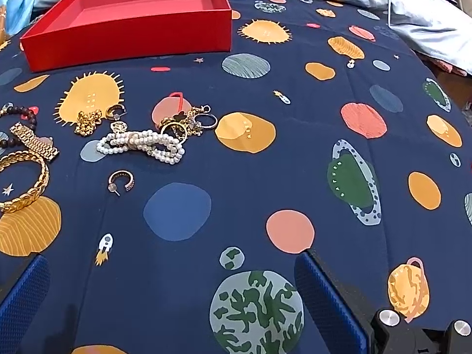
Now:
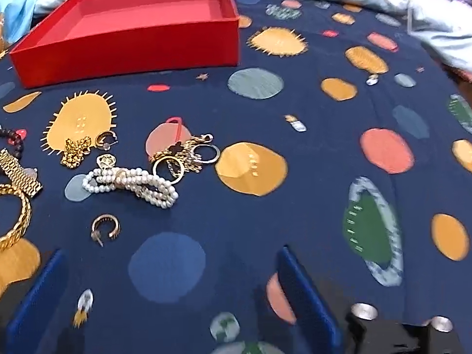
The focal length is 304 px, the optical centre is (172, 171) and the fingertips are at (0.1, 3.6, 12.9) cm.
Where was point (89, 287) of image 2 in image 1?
[109, 231]
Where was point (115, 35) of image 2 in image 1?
[117, 23]
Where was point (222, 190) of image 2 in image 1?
[221, 148]
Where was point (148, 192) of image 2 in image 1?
[157, 151]
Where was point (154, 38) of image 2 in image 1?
[154, 26]
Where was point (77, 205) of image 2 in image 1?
[93, 165]
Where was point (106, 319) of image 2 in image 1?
[125, 258]
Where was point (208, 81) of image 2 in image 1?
[204, 64]
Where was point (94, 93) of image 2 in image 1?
[102, 73]
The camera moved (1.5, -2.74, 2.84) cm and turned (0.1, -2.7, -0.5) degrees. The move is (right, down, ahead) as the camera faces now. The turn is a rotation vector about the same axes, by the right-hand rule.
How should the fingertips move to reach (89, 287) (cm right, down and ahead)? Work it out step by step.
In image 1: (109, 231)
Lens distortion: too large to triangulate
Estimated depth ≈ 15.7 cm
Right of the camera ≈ -4.6 cm
Down from the camera ≈ 6.5 cm
From the fingertips = (right, down, depth) - fingertips = (-4.6, 6.5, 15.7) - (0.1, 3.6, 12.9) = (-4.7, 2.9, 2.8) cm
Between the fingers? no
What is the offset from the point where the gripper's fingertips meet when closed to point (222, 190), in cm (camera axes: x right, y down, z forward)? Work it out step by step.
In image 1: (221, 148)
Lens distortion: small
With the camera's turn undone = (221, 148) rotated by (-0.1, 2.7, 0.5) degrees = (236, 149)
Disparity in y = 149 - 190 = -41 px
Pixels from centre = 149 - 171 = -22 px
Depth = (focal length × move down - pixels from centre × move ahead) / disparity = (304 × (-2.74) - (-22) × 2.84) / (-41) = (-832.96 - (-62.48)) / (-41) = -770.48 / (-41) = 18.8 cm
Right of the camera = (x - centre x) × depth / focal length = (222 - 172) × 18.8 / 304 = 3.1 cm
Down from the camera = (y - centre y) × depth / focal length = (190 - 171) × 18.8 / 304 = 1.2 cm
From the fingertips = (right, down, depth) - fingertips = (3.1, 1.2, 18.8) - (0.1, 3.6, 12.9) = (3.0, -2.4, 5.9) cm
Between the fingers? no
